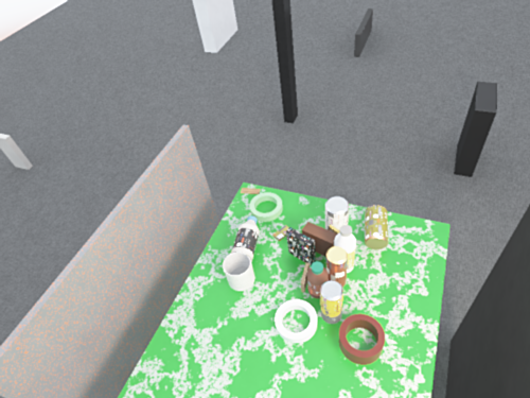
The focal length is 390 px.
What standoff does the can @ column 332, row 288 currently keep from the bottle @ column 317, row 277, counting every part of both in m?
0.027 meters
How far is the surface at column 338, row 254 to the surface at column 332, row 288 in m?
0.098 meters
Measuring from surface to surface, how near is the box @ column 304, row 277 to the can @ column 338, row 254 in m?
0.052 meters
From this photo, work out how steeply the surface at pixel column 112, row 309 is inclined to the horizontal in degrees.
90°
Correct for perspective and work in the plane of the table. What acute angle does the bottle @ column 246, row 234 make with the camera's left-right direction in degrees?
78°
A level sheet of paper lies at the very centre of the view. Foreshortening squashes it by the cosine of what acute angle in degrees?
43°
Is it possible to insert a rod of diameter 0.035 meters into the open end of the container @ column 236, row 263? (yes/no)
Yes
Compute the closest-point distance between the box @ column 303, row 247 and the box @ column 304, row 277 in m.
0.018 meters
